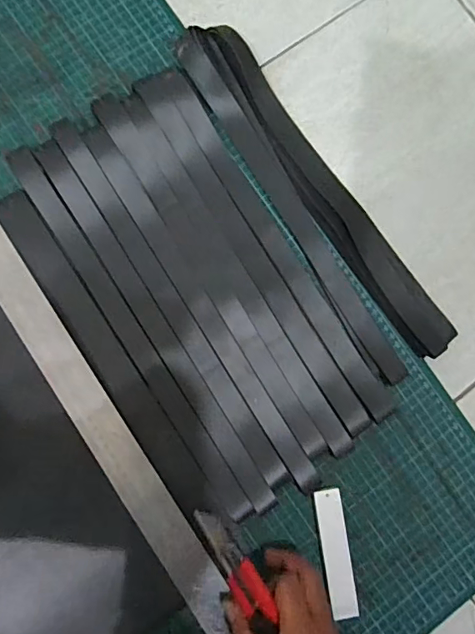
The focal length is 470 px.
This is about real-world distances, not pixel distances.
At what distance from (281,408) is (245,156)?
25.6 cm

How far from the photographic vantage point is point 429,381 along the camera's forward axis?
48.1cm

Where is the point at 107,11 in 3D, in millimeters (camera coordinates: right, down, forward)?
(-135, -315, 485)

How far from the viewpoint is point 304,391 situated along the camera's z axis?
45.9cm

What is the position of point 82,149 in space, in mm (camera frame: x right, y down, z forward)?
(-147, -159, 446)

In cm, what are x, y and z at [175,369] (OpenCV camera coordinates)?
(-6.0, 5.1, 45.2)

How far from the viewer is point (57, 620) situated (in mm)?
422

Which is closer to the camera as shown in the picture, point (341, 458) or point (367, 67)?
point (341, 458)

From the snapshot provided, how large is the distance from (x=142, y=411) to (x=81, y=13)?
40.8 centimetres

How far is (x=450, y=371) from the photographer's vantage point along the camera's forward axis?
487 mm

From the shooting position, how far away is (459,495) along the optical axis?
1.548ft

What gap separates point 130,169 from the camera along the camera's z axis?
1.486 ft

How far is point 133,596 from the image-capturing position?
0.423 metres

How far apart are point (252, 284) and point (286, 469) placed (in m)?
0.180

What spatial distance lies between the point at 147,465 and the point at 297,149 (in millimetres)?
348

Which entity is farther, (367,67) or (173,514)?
(367,67)

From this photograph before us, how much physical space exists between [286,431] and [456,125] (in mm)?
373

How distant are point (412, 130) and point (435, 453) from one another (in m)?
0.339

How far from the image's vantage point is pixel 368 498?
464mm

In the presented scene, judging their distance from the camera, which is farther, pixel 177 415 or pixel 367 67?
pixel 367 67

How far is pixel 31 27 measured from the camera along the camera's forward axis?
47.7 centimetres
